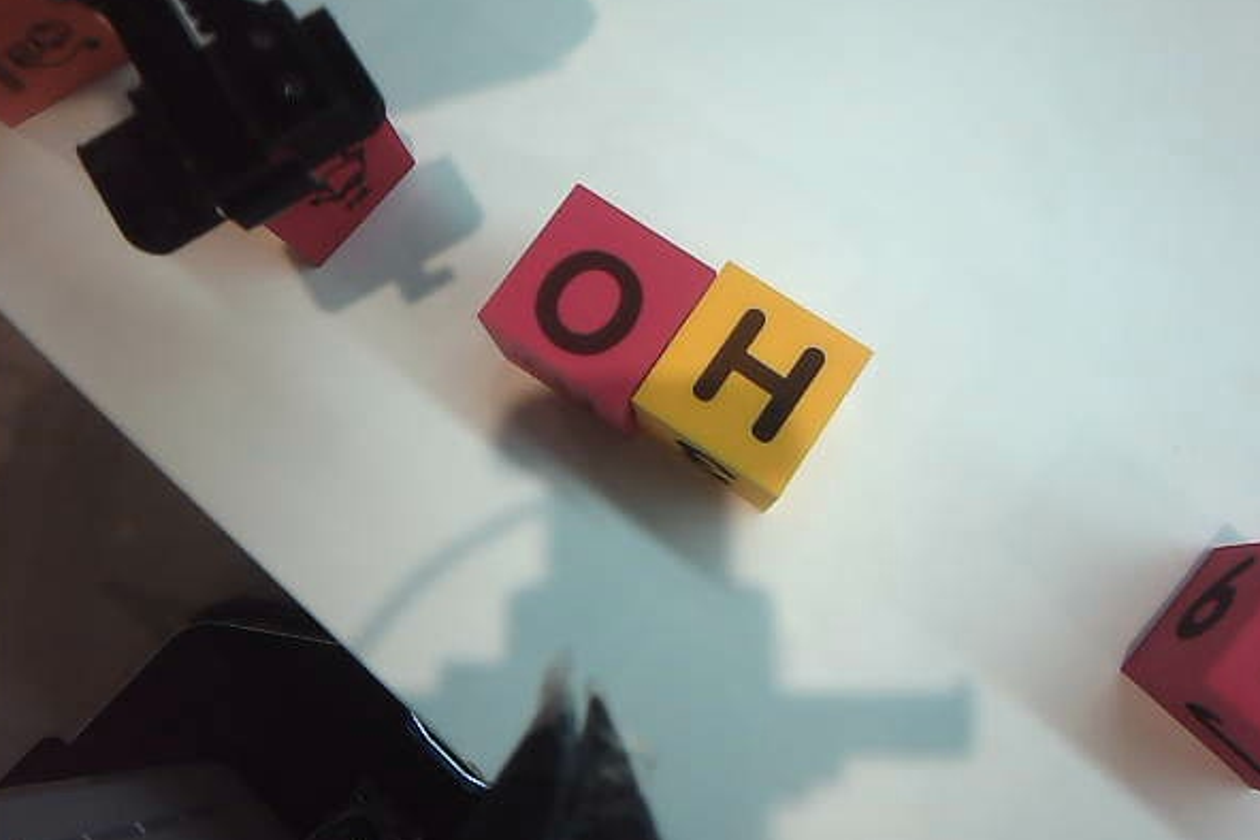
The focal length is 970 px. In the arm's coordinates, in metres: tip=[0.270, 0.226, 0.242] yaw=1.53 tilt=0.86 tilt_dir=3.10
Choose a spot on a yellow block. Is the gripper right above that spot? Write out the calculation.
Yellow block: pixel (745, 391)
Going straight down, the gripper lands at: (644, 672)
Gap right in the image: about 0.027 m
Gap up in the image: about 0.075 m
Image right, in the arm's axes = (cos(yaw), sin(yaw)) = (cos(1.53), sin(1.53)) = (0.041, 0.999)
Image up, in the arm's axes = (-sin(yaw), cos(yaw)) = (-0.999, 0.041)
Move = gap right * image right + gap up * image up = 0.027 * (0.041, 0.999) + 0.075 * (-0.999, 0.041) = (-0.074, 0.030) m
Target = tip + move = (0.270, 0.226) + (-0.074, 0.030) = (0.196, 0.256) m
Distance to move = sqrt((-0.074)^2 + 0.030^2) = 0.080 m
Lined up (within 0.02 m)? 0.080 >= 0.02, so no
